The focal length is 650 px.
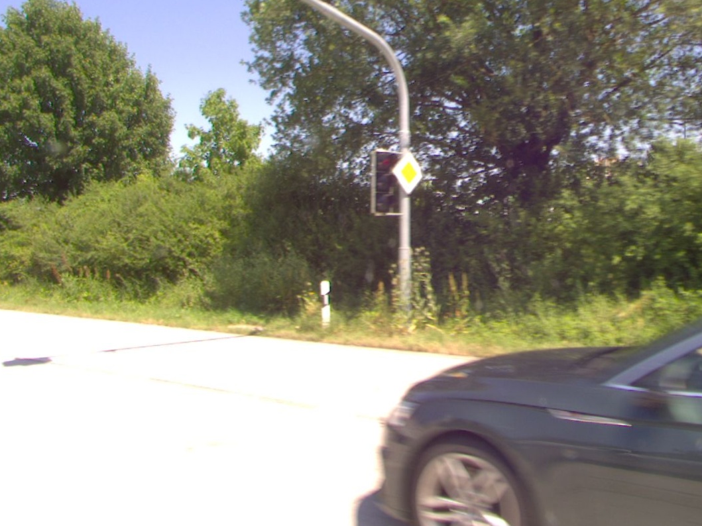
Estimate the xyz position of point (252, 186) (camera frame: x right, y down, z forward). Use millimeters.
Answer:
(-3111, -2421, 22050)

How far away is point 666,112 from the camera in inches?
464

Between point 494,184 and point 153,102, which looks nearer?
point 494,184

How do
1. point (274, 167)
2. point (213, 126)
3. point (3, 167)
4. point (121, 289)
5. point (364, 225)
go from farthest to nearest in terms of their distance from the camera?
1. point (3, 167)
2. point (213, 126)
3. point (121, 289)
4. point (274, 167)
5. point (364, 225)

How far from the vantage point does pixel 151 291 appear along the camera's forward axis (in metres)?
22.1

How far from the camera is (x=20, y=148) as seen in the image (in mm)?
32333

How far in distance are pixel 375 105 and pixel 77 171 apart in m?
24.1

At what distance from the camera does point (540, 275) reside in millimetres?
12845

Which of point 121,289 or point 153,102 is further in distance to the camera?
point 153,102

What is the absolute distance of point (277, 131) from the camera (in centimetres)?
1826

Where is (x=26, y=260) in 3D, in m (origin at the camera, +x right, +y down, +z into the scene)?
(-13.08, -0.16, 29.33)

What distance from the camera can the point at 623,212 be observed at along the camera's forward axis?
12424 mm

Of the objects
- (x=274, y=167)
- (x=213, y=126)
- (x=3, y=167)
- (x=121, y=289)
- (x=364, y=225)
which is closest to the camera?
(x=364, y=225)

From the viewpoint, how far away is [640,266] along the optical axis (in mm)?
12278

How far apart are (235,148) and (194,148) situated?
1.44 meters

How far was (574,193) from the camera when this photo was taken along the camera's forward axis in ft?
49.8

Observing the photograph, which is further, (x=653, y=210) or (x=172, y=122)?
(x=172, y=122)

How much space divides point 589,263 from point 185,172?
18687mm

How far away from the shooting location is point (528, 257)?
13.7 metres

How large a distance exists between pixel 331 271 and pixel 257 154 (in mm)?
9238

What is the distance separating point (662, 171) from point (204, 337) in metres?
9.30

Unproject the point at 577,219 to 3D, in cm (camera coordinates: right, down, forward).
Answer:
(491, -90, 1355)

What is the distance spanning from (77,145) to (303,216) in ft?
58.4
